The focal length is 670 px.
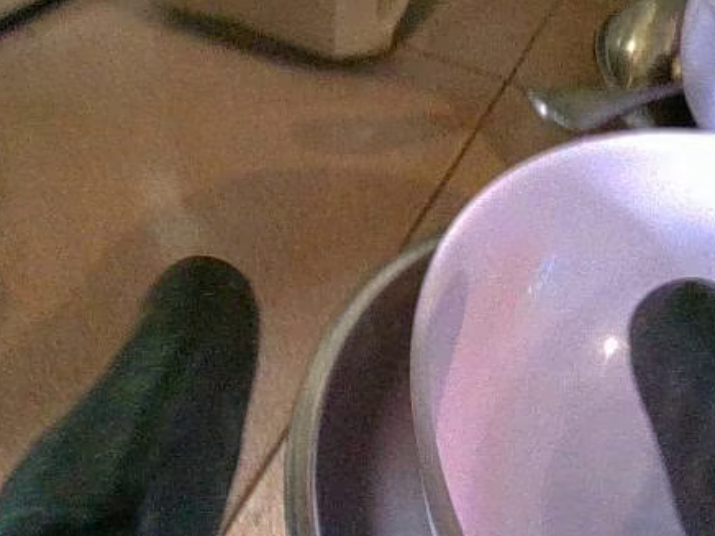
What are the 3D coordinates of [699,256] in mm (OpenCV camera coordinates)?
(83, -3, 154)

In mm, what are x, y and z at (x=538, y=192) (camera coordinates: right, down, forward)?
(39, -16, 138)

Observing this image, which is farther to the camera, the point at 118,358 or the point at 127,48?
the point at 127,48

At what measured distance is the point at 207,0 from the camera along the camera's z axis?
0.863ft

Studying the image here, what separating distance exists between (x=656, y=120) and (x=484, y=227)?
0.126 m

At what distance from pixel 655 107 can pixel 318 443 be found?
0.175m

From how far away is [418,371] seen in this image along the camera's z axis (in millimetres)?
97

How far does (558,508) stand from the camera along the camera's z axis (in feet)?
0.424

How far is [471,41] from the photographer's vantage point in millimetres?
296

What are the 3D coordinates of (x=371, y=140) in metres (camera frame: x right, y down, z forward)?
(0.006, -0.048, 0.249)

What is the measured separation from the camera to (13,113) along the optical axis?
247 mm

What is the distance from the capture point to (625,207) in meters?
0.149

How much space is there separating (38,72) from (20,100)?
1.9 cm

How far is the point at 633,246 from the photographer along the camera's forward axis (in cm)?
15.2

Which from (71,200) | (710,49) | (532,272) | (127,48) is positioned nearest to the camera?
(532,272)

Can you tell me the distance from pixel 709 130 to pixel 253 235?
0.150 metres

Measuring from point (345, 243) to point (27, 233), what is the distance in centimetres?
9.8

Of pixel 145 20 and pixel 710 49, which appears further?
pixel 145 20

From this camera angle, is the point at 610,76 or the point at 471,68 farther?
the point at 471,68

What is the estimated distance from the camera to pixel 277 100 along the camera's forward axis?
262mm

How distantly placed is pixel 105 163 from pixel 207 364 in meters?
0.177

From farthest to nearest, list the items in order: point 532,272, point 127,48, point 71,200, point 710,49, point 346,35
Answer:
1. point 127,48
2. point 346,35
3. point 71,200
4. point 710,49
5. point 532,272

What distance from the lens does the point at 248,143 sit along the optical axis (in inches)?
9.61
